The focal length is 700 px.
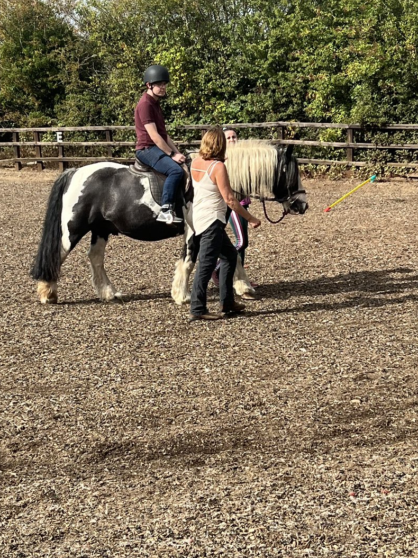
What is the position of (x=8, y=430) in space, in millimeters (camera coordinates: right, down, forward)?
(-1304, 981, 4533)

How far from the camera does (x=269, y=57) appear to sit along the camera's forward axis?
17891 millimetres

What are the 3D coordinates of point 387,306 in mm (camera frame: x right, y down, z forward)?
(1753, 273, 6901)

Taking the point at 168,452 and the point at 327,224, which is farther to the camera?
the point at 327,224

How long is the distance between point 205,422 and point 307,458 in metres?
0.79

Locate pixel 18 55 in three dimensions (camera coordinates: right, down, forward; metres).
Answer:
(-6.36, -7.47, 23.28)

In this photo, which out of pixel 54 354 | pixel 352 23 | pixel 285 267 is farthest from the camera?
pixel 352 23

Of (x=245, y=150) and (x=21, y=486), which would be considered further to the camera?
(x=245, y=150)

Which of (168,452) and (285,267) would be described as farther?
(285,267)

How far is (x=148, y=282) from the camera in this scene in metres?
8.21

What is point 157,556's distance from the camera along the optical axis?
317 centimetres

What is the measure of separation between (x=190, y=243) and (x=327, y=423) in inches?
117

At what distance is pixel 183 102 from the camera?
757 inches

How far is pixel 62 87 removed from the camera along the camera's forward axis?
22955 mm

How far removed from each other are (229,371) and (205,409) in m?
0.71

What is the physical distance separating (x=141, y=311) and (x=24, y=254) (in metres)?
3.57

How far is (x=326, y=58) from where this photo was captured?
56.3 feet

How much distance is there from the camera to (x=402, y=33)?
1650 centimetres

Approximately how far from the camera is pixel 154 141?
664 cm

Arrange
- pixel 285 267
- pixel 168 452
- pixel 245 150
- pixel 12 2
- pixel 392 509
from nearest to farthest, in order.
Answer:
pixel 392 509 < pixel 168 452 < pixel 245 150 < pixel 285 267 < pixel 12 2

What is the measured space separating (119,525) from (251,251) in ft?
21.5

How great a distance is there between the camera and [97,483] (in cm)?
384

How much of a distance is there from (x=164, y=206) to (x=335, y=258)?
3.10m
